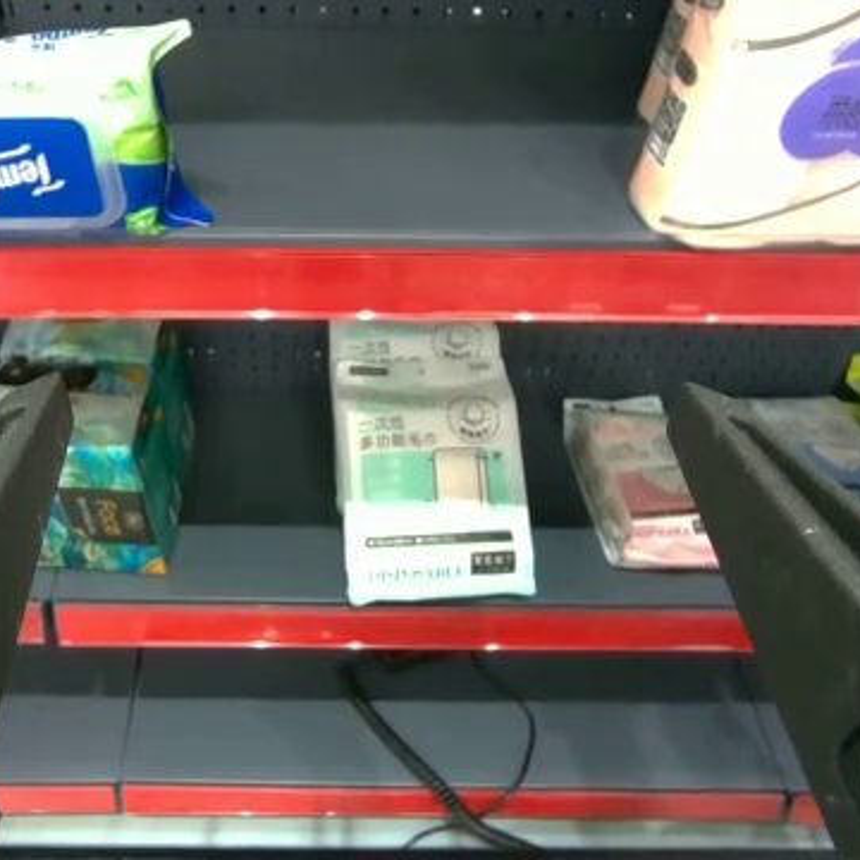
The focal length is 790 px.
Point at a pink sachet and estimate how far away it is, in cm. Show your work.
Location: (641, 490)
Opposite edges: (604, 402), (663, 567)
Size in pixels = √((663 − 604)² + (567 − 402)²) = 175 px
Actual size ≈ 18.9 cm
Distance = focal length × actual size / size in pixels = 790 × 18.9 / 175 = 85.3 cm
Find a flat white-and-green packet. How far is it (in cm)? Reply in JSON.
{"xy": [426, 467], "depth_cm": 72.8}
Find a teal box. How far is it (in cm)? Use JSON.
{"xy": [115, 467], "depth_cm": 61.3}
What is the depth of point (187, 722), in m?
1.01
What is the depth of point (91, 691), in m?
1.02
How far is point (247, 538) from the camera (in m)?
0.77
